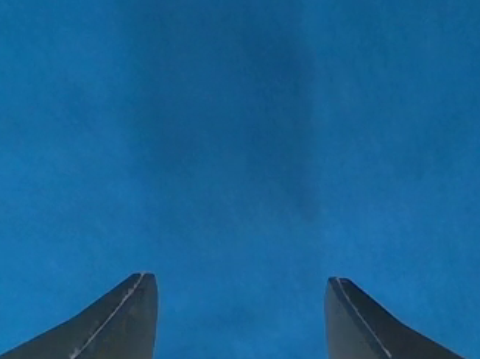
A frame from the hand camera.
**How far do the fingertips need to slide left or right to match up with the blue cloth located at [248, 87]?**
0.1 inches right

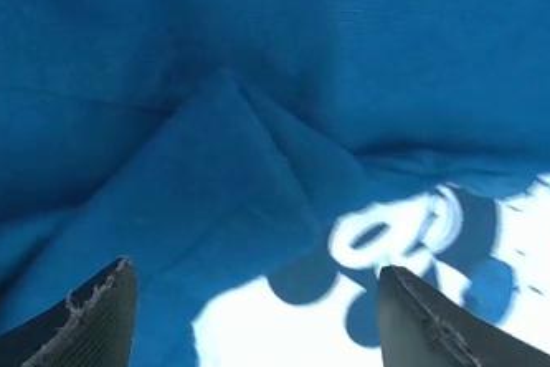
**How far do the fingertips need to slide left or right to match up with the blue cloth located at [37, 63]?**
2.4 inches left

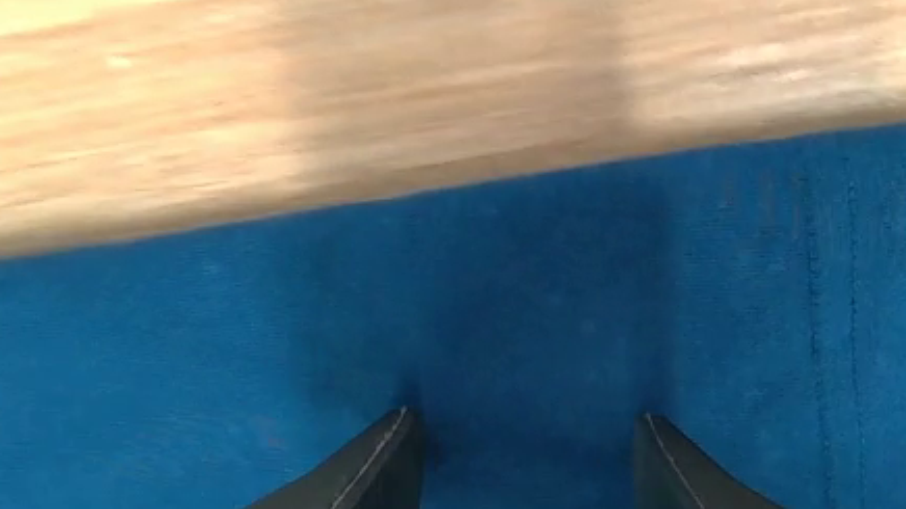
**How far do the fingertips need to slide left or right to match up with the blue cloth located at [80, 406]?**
3.4 inches left

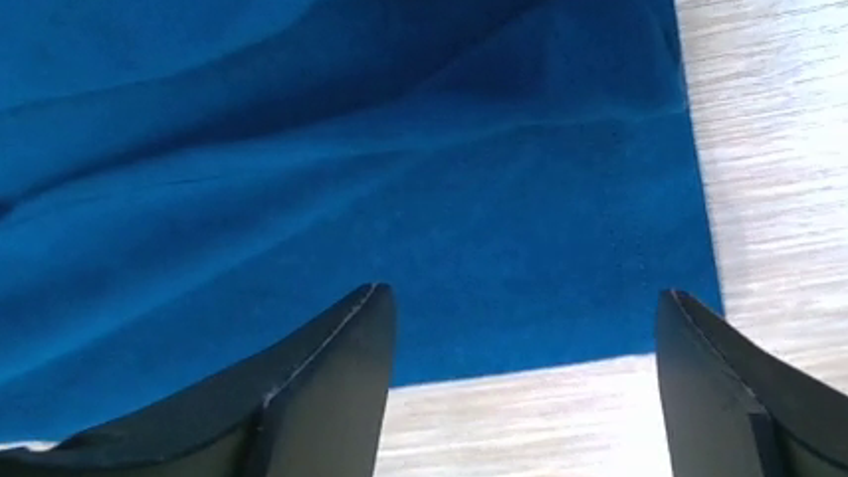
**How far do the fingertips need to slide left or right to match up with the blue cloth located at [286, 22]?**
2.2 inches left

